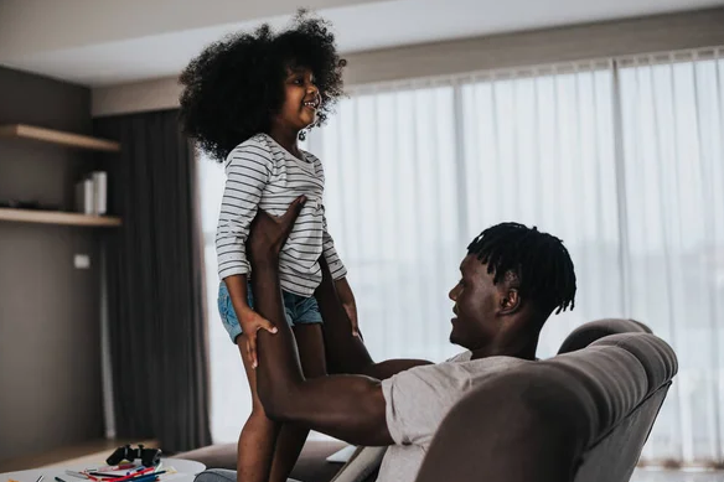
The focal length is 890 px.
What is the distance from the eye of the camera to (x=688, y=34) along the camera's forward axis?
481cm

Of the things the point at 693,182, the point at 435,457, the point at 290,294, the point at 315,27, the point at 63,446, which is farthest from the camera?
the point at 63,446

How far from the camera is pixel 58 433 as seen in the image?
5.83 meters

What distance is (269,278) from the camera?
1574 millimetres

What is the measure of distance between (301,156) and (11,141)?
3.98 meters

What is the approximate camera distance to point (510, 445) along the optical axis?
88 centimetres

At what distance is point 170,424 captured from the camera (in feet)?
19.4

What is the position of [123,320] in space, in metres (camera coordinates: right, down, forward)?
(-1.62, 0.54, 6.06)

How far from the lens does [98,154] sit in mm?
6264

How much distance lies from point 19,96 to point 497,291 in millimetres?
4845

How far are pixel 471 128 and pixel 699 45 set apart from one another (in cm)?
131

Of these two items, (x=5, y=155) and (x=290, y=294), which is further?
(x=5, y=155)

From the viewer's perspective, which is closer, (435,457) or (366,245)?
(435,457)

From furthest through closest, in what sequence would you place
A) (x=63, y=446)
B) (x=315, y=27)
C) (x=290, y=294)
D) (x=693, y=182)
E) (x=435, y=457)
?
(x=63, y=446)
(x=693, y=182)
(x=315, y=27)
(x=290, y=294)
(x=435, y=457)

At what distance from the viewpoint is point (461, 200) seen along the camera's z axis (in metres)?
5.25

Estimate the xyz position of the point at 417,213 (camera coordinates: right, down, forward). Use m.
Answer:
(0.33, -0.16, 5.33)

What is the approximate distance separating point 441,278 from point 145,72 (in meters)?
2.36

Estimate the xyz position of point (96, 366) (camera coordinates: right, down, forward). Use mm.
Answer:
(-1831, 862, 6148)

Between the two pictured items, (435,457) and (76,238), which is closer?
(435,457)

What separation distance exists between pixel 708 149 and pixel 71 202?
4.03m

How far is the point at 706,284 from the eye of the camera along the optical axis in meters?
4.77

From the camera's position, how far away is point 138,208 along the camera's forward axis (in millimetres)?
6037

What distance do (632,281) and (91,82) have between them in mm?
3766
